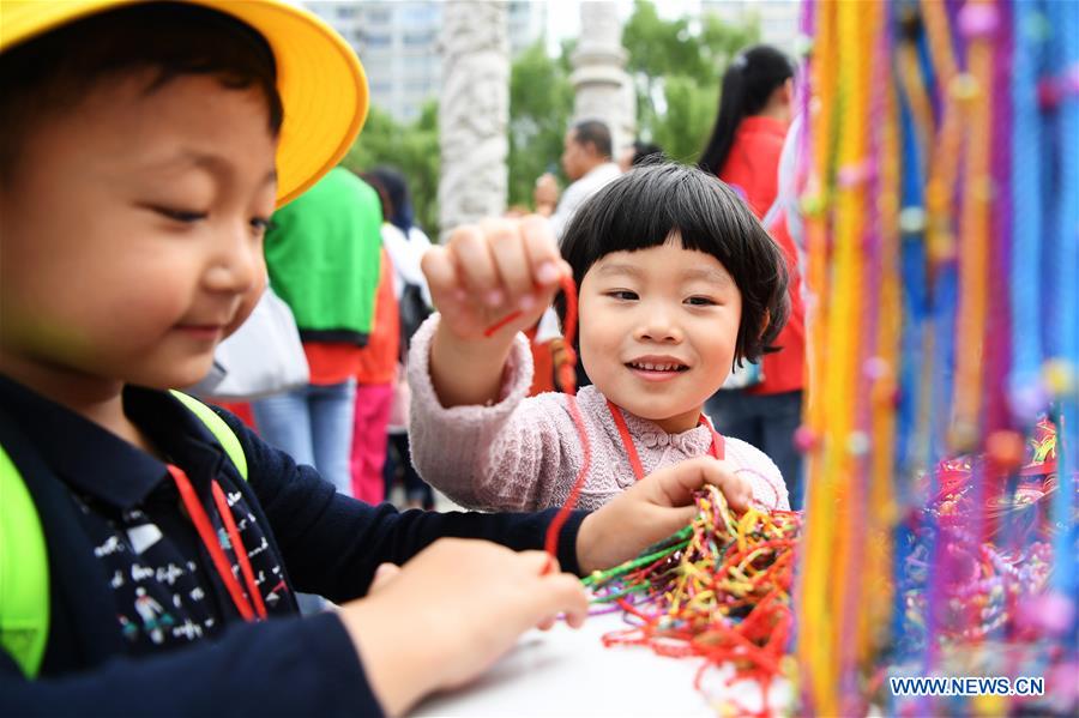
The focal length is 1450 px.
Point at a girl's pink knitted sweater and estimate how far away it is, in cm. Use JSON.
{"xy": [546, 444], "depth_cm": 134.0}
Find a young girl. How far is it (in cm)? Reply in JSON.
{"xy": [632, 344], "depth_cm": 135.1}
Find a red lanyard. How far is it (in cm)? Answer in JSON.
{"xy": [216, 544], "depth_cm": 102.1}
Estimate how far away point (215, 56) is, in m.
0.980
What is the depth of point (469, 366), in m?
1.074
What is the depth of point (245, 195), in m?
0.973
